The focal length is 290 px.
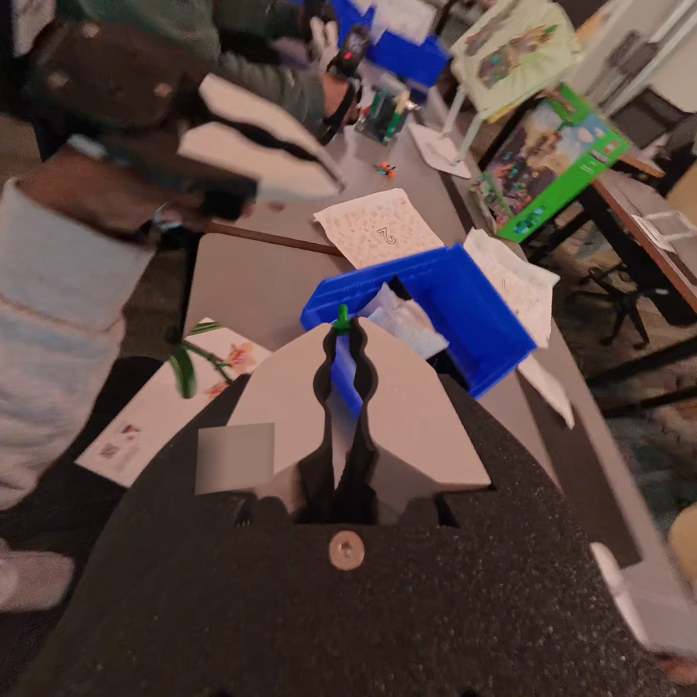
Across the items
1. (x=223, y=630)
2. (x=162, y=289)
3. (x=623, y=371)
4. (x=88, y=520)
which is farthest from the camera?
(x=623, y=371)

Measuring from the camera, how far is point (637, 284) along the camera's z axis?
4.707ft

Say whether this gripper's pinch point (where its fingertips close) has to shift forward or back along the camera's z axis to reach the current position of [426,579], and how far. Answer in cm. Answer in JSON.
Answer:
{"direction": "back", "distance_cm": 9.7}

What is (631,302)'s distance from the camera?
205.1 cm

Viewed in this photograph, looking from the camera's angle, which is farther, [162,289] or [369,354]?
[162,289]

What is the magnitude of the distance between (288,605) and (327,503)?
325mm

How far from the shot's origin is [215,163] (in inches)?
6.10

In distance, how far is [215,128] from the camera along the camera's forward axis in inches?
6.33

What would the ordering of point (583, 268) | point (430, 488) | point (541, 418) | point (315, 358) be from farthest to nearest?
point (583, 268) > point (541, 418) > point (315, 358) > point (430, 488)

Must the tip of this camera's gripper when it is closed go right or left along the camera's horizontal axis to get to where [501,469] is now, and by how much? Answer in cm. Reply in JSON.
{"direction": "right", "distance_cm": 3.6}

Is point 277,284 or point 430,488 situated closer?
point 430,488

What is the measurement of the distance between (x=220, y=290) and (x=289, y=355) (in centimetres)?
35.7

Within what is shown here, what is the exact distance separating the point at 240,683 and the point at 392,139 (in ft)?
3.312

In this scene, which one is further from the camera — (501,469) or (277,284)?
(277,284)

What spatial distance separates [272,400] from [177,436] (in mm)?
25

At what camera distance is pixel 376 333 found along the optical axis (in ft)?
0.380

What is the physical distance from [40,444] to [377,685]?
322mm

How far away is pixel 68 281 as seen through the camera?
0.190 meters

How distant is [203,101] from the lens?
6.57 inches

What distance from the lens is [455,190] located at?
2.645 ft

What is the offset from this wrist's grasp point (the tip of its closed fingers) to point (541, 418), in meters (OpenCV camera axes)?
(0.348, 0.136, 0.382)

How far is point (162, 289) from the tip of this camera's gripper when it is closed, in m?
1.275

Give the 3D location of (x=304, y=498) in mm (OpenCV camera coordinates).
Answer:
(-11, 38, 74)

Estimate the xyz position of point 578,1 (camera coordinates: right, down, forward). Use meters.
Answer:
(0.467, -0.706, 0.594)

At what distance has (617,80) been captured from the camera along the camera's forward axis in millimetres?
3972

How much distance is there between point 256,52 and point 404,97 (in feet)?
1.307

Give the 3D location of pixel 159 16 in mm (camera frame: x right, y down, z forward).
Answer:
(-254, -447, 395)
